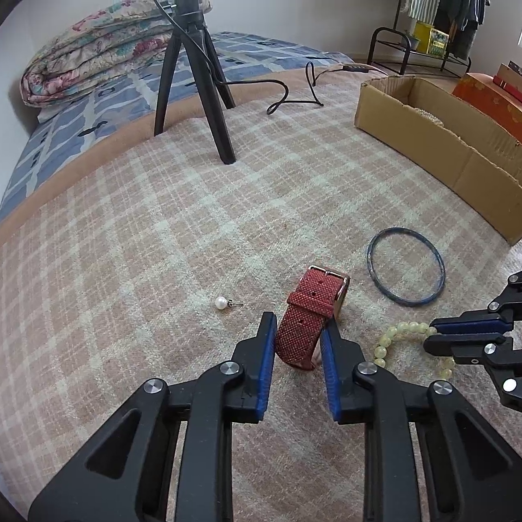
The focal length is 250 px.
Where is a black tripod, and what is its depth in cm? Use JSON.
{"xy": [198, 73], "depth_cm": 18.8}
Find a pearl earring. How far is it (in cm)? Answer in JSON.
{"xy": [222, 303], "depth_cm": 15.9}
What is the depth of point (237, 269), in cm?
17.7
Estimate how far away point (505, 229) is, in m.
0.203
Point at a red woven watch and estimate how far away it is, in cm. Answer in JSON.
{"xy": [310, 309], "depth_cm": 10.8}
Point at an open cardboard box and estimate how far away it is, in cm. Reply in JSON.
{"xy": [450, 134], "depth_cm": 19.4}
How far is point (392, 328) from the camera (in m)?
0.157
